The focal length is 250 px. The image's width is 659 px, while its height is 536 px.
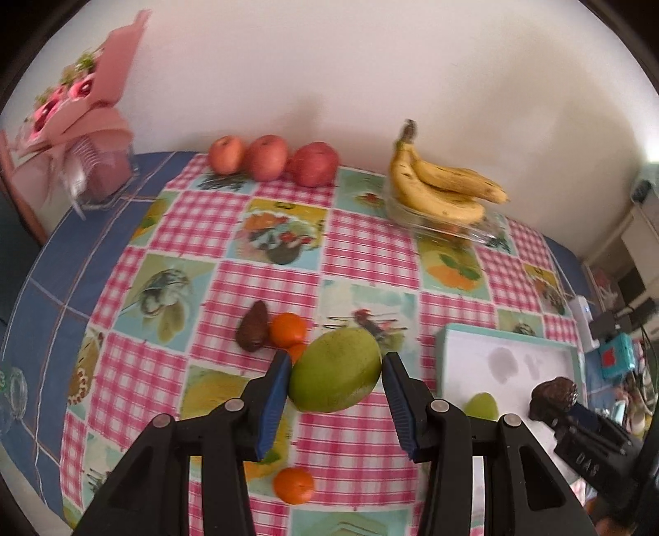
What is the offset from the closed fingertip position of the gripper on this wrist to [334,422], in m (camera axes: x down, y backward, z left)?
(0.088, -0.083, -0.001)

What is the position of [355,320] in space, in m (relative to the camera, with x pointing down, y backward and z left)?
(0.032, -0.271, -0.023)

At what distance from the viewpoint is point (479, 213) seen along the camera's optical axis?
321 millimetres

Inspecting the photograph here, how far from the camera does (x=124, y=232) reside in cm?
28.2

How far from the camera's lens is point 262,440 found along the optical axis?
0.206ft

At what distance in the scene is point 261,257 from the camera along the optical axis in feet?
0.951

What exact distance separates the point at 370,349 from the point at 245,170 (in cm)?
36.7

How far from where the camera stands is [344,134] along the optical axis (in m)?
0.376

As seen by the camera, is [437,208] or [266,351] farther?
[437,208]

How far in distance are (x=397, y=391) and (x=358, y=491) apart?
0.583 feet

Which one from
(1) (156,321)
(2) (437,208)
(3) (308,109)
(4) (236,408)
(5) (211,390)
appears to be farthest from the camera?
(3) (308,109)

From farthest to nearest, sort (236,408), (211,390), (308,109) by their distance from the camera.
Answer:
(308,109) → (211,390) → (236,408)

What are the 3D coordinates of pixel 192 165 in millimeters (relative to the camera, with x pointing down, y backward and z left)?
(-235, -380, 265)

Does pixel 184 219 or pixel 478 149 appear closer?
pixel 184 219

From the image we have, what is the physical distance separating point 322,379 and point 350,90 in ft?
1.359

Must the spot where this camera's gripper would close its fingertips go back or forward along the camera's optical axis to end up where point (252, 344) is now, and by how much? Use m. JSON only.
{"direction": "forward", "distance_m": 0.088}

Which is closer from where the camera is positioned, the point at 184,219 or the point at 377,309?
the point at 377,309

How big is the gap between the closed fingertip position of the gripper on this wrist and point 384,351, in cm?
14.1

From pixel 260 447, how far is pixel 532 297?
1.447 feet

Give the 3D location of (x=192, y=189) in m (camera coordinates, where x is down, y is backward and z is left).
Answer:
(-0.161, -0.337, 0.226)

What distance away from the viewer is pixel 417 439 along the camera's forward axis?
0.202ft

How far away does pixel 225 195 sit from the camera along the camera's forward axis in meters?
0.337

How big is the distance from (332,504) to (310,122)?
520mm

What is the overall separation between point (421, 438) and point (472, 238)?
32.7 cm

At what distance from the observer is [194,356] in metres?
0.221

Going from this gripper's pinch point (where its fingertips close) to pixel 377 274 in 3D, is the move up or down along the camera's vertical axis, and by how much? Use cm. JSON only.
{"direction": "up", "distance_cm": 5.4}

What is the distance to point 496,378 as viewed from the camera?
0.829ft
